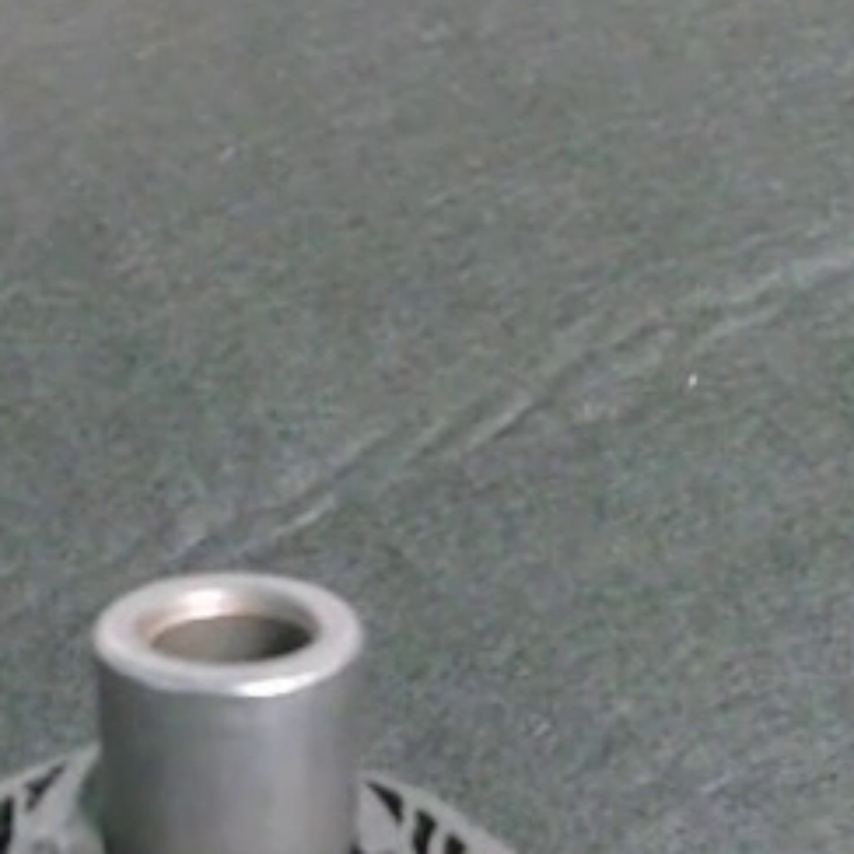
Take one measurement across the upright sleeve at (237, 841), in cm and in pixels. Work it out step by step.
Real span ≈ 1.9 cm
Endpoints: (103, 841), (355, 841)
Span in the image = 355 - 103 = 252 px
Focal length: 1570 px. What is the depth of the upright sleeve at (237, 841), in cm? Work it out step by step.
Distance from the camera = focal length · real span / span in the image = 1570 · 1.9 / 252 = 11.8 cm
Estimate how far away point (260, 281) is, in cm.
30.2
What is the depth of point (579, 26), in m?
0.34
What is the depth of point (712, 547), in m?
0.27
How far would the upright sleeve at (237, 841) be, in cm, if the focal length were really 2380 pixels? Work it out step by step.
Distance from the camera = focal length · real span / span in the image = 2380 · 1.9 / 252 = 17.9 cm
